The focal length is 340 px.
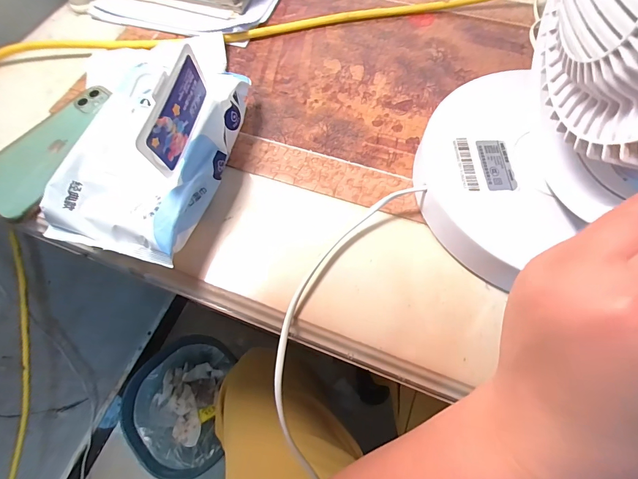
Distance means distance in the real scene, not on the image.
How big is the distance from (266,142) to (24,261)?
1.534 feet

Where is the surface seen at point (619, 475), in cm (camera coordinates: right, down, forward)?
(9.7, 7.6, 10.9)

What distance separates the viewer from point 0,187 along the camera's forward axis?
31.0 cm

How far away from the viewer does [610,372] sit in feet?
0.338

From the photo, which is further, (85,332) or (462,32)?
(85,332)

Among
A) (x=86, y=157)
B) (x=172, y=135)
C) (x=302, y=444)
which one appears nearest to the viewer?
(x=172, y=135)

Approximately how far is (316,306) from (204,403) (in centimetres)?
64.0

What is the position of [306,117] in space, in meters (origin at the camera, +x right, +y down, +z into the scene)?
(-0.013, -0.123, 0.342)

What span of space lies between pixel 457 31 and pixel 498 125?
18.7 centimetres

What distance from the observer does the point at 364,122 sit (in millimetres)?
338

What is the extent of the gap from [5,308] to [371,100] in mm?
692

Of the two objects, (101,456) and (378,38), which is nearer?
(378,38)

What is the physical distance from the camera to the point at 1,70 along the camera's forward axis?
37.3cm

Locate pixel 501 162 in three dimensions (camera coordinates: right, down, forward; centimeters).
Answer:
(14.6, -6.1, 27.1)

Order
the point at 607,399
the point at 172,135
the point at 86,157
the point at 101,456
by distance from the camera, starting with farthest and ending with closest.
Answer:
1. the point at 101,456
2. the point at 86,157
3. the point at 172,135
4. the point at 607,399

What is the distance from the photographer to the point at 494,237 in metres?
0.243

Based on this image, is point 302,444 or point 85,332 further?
point 85,332

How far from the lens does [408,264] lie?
27.5 cm

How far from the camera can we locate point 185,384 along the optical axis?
74.9 cm

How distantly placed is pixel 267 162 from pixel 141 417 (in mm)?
663

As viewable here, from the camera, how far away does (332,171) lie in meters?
0.314

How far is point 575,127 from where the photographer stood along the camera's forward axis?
7.64 inches

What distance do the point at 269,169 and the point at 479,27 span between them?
31.1cm
